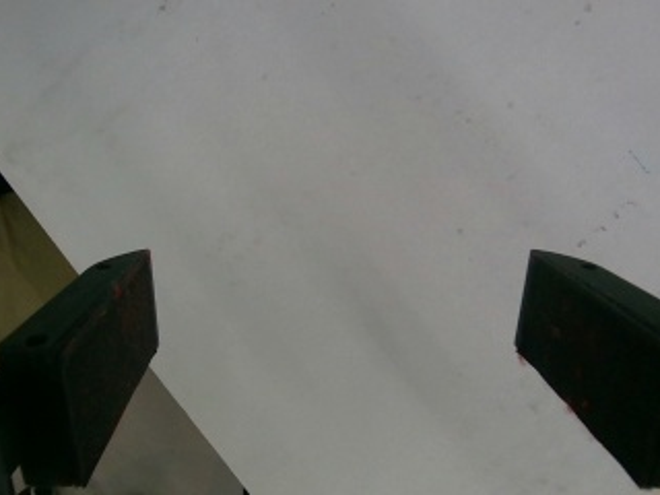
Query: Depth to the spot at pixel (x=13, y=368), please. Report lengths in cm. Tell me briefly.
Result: Around 5.8 cm.
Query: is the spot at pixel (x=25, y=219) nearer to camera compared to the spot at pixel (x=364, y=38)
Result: nope
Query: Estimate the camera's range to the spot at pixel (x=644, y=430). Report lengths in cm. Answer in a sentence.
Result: The depth is 7.2 cm.
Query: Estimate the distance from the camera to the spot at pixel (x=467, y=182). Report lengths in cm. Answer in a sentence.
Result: I'd say 25.7 cm.
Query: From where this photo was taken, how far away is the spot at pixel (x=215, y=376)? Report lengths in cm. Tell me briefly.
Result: Maybe 26.0 cm.
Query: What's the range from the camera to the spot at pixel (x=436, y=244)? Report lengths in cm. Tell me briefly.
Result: 25.8 cm or so.
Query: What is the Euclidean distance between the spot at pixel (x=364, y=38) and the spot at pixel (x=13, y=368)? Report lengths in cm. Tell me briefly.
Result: Around 24.5 cm, point to point.
